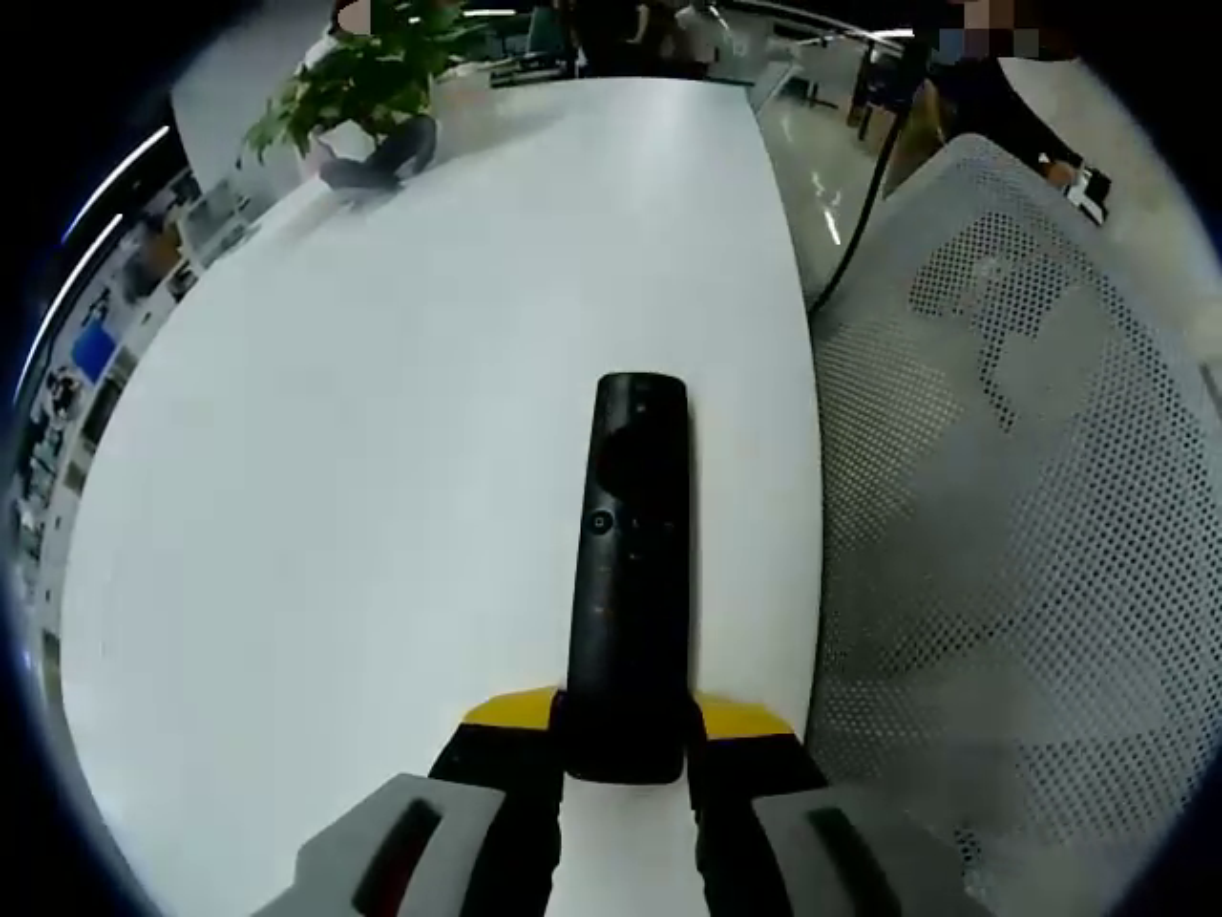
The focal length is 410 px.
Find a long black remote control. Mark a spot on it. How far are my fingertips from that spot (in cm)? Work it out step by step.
Where the fingertips would meet: pixel (622, 642), depth ≈ 12.4 cm
Long black remote control: pixel (625, 702), depth ≈ 10.9 cm
Ahead = object depth - fingertip depth = 10.9 - 12.4 = -1.5 cm
Right of the fingertips ≈ 0.1 cm
Down from the fingertips ≈ 1.4 cm
Total distance = √(ahead² + right² + down²) = √((-1.5)² + 0.1² + 1.4²) = 2.1 cm
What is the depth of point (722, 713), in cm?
8.9
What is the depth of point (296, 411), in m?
0.18
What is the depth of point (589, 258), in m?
0.23
